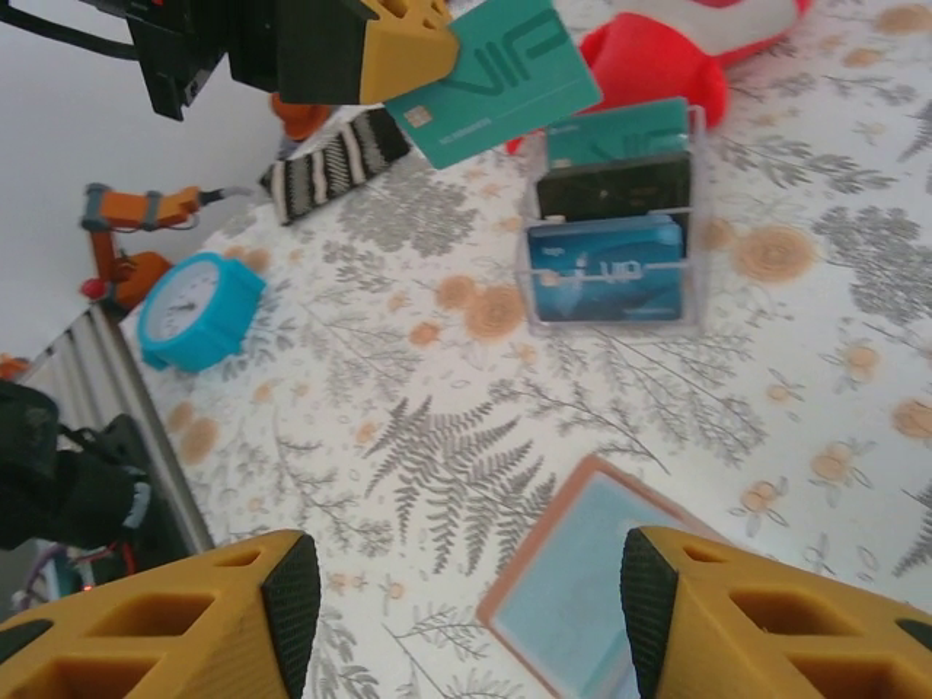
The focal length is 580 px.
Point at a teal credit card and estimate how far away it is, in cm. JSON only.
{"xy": [519, 79], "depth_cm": 22.5}
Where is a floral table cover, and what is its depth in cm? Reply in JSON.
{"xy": [393, 418], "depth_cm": 39.1}
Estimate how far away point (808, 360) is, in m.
0.294
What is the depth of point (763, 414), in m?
0.291
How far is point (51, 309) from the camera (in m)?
0.634
